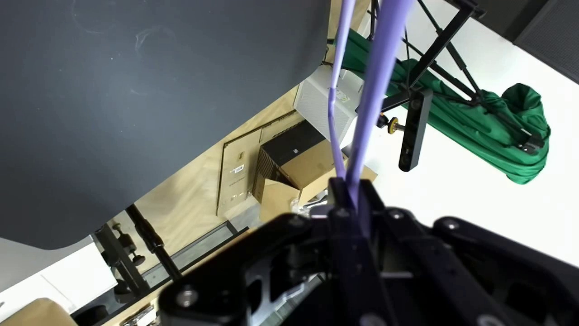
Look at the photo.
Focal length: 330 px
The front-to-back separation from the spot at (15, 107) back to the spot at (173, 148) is 0.253 m.
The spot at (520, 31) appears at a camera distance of 1.639 m.
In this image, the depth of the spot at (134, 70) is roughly 0.456 m.
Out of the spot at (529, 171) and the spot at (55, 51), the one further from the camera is the spot at (529, 171).
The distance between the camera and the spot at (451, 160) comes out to 2.252 m.
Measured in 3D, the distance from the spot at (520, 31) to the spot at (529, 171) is 0.693 m.
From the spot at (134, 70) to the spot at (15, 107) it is 0.141 m.
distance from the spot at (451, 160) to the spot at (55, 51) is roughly 2.318 m
